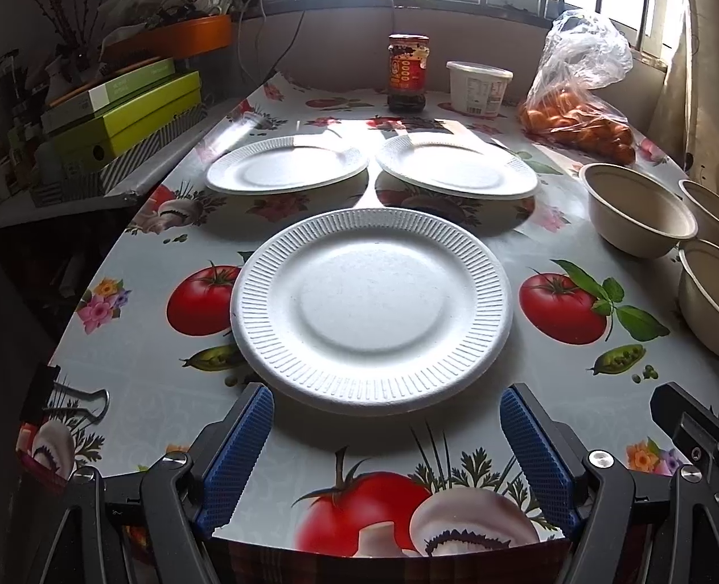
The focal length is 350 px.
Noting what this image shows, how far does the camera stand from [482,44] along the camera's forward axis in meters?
0.591

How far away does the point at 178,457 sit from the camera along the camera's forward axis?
72mm

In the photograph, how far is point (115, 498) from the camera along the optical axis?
0.189 feet

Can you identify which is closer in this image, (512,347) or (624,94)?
(512,347)

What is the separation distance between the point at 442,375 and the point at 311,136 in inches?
14.04

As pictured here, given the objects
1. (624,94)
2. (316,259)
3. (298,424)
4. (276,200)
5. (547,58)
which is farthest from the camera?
(624,94)

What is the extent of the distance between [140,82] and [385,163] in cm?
47.8

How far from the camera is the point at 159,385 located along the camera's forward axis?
0.180 meters

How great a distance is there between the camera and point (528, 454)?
0.275 ft

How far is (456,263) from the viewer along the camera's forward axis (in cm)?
23.7

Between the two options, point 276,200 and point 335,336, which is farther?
point 276,200

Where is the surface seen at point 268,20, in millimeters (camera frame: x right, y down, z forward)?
(-216, -608, 593)

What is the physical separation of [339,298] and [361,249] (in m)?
0.051

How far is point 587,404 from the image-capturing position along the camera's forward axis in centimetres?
15.8

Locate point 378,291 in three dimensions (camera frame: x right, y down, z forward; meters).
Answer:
(0.012, 0.000, 0.228)

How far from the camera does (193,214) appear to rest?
1.025 feet

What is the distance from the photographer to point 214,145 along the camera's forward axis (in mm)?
408

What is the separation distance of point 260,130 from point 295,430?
455 millimetres

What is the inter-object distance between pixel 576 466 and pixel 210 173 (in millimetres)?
376

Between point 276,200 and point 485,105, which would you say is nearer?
point 276,200

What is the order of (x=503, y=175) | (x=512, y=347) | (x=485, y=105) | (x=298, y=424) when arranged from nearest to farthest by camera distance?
(x=298, y=424) → (x=512, y=347) → (x=503, y=175) → (x=485, y=105)

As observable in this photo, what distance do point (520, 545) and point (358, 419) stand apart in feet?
0.329

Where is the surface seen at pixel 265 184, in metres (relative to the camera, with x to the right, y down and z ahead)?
(-0.094, -0.105, 0.325)
